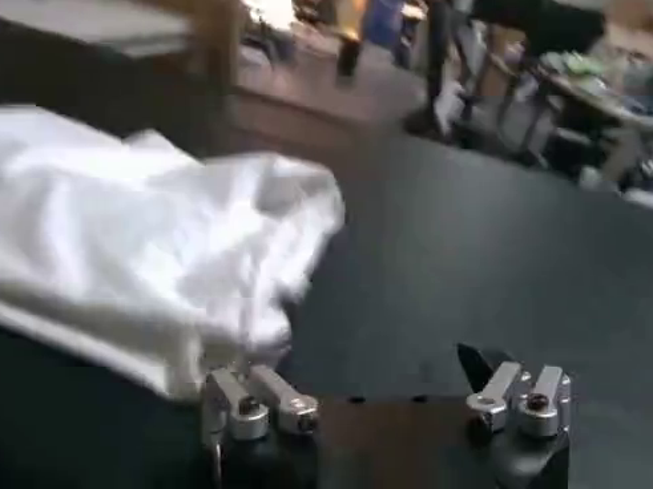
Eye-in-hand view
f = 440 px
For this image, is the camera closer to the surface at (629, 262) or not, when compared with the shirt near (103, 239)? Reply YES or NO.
NO
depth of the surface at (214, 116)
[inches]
22.7 in
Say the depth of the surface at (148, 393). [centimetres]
20.9 cm
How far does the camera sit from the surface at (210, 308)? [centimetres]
23.4 cm
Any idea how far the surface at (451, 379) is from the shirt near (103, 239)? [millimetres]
216 mm
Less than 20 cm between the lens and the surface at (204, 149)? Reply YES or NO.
NO
